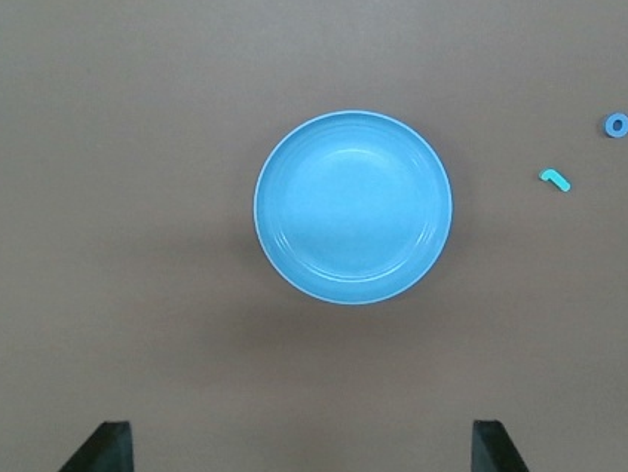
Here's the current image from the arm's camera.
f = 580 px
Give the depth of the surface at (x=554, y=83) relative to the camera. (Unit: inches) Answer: Depth: 22.1 in.
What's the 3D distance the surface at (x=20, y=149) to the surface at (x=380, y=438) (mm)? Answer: That's roughly 496 mm.
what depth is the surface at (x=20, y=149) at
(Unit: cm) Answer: Close to 59.4 cm.
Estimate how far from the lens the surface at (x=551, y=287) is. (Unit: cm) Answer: Its depth is about 61.1 cm.
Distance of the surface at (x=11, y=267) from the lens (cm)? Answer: Depth: 62.3 cm.
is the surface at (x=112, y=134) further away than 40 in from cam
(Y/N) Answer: N
